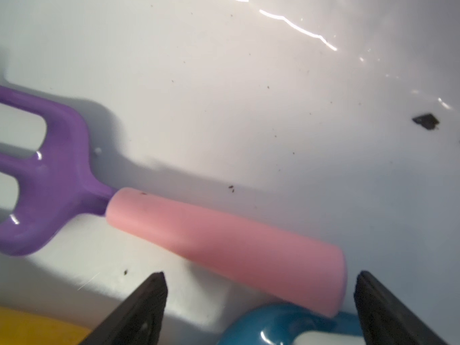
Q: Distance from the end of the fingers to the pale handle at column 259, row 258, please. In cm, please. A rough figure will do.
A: Measured at the fingertips, my distance to the pale handle is 2cm.
